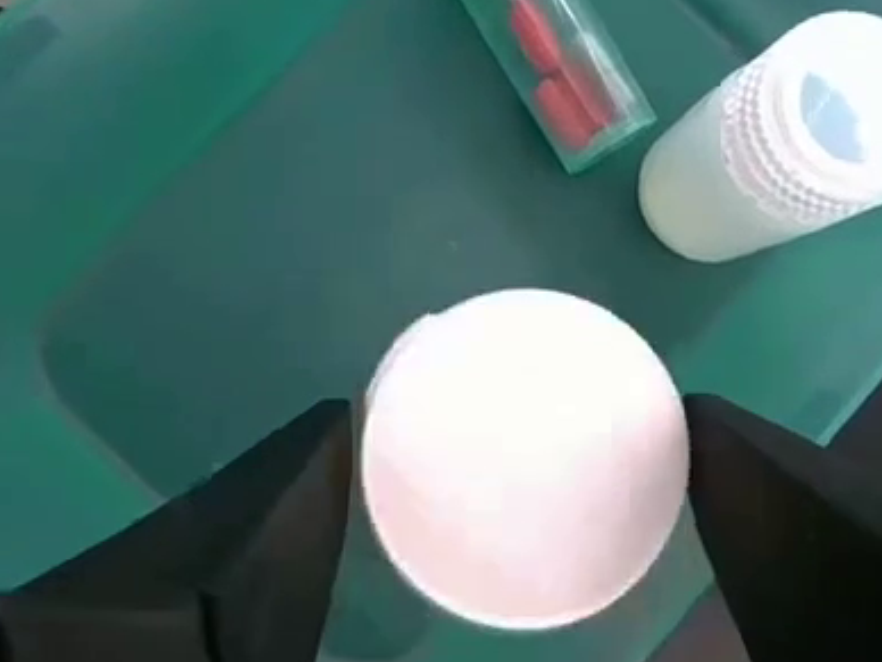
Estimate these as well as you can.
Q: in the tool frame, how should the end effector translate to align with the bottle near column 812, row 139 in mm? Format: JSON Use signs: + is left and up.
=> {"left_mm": -44, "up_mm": 40}
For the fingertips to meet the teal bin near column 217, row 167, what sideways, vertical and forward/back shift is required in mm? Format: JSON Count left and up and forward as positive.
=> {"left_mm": 64, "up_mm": 28, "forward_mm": 68}
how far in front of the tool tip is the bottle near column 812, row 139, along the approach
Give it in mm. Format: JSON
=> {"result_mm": 21}
